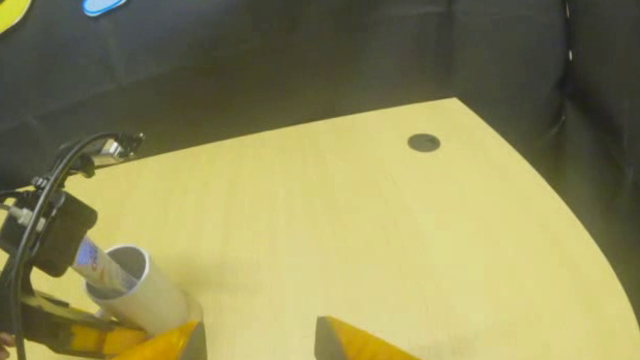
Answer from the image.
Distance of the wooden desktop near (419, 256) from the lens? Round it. 37 cm, roughly.
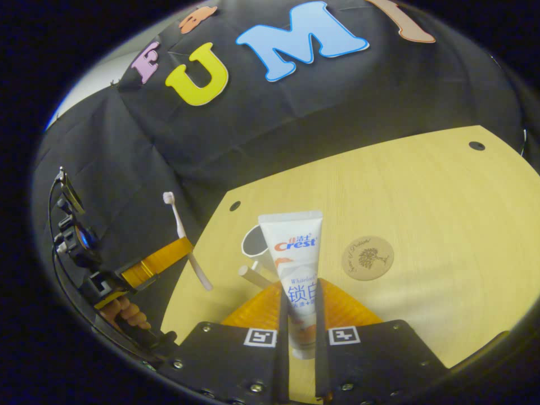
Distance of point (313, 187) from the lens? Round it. 52 cm, roughly.
